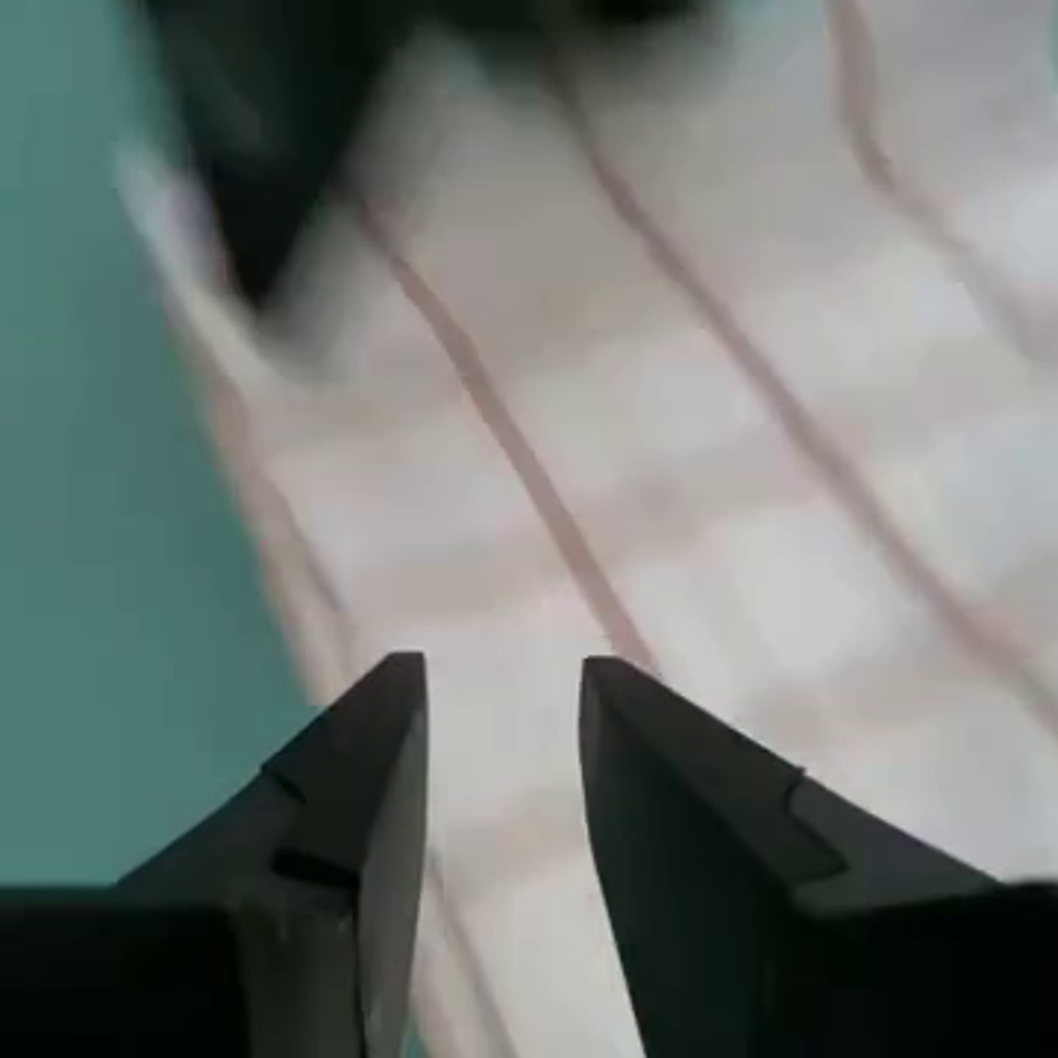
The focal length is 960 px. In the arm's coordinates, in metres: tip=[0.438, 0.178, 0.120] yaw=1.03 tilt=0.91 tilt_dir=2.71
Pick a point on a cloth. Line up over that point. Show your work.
Cloth: at (794, 395)
Going straight down, the gripper lands at: (524, 888)
Gap right in the image ≈ 0.081 m
Gap up in the image ≈ 0.127 m
Image right, in the arm's axes = (cos(yaw), sin(yaw)) = (cos(1.03), sin(1.03)) = (0.515, 0.857)
Image up, in the arm's axes = (-sin(yaw), cos(yaw)) = (-0.857, 0.515)
Move = gap right × image right + gap up × image up = 0.081 × (0.515, 0.857) + 0.127 × (-0.857, 0.515) = (-0.067, 0.135) m
Goal = tip + move = (0.438, 0.178) + (-0.067, 0.135) = (0.371, 0.313) m
Length of the move = √((-0.067)² + 0.135²) = 0.151 m
Already lined up (within 0.02 m)? 0.151 ≥ 0.02, so no
